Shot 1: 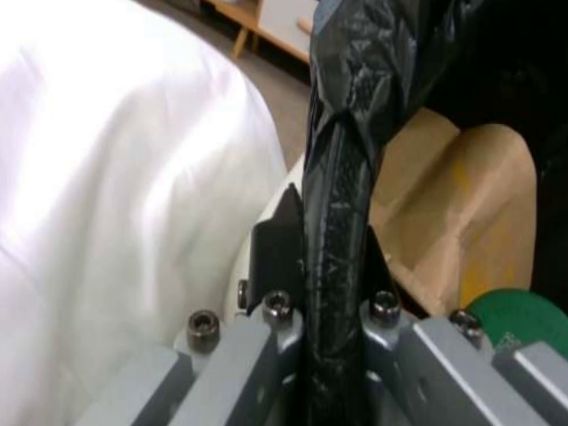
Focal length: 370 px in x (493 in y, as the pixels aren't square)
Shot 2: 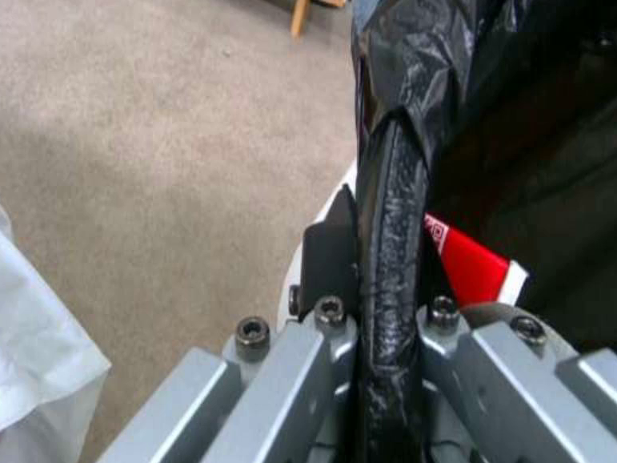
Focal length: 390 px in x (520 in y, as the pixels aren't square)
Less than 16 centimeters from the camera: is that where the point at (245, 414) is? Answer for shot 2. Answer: Yes
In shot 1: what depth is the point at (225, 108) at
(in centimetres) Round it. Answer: 29
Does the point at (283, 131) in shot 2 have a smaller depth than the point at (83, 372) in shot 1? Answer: No
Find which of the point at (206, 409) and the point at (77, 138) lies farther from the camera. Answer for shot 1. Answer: point at (77, 138)
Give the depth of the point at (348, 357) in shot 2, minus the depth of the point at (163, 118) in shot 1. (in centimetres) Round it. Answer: -14
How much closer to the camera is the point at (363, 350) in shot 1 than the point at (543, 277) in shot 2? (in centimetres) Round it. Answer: 12
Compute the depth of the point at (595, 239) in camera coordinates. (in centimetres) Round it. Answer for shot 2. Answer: 20
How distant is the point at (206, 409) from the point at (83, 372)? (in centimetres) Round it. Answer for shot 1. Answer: 12
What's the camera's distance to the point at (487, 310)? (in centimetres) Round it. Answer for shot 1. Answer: 13
